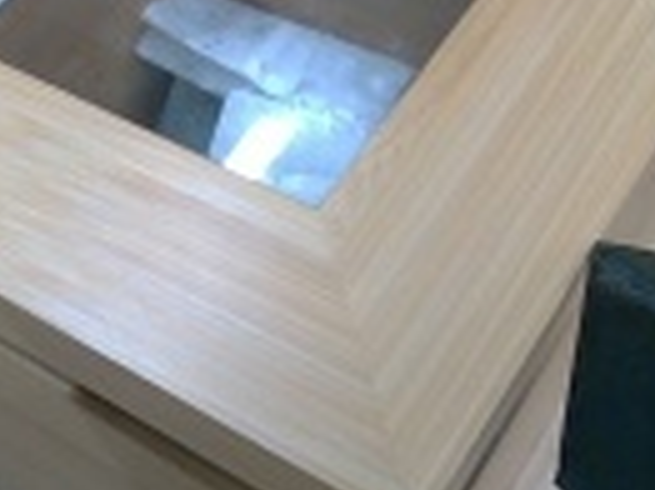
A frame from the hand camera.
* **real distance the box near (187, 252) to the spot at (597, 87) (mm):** 47
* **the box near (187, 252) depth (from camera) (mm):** 105
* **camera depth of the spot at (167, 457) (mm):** 111
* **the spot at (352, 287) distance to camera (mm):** 104
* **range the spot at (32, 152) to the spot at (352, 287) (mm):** 37
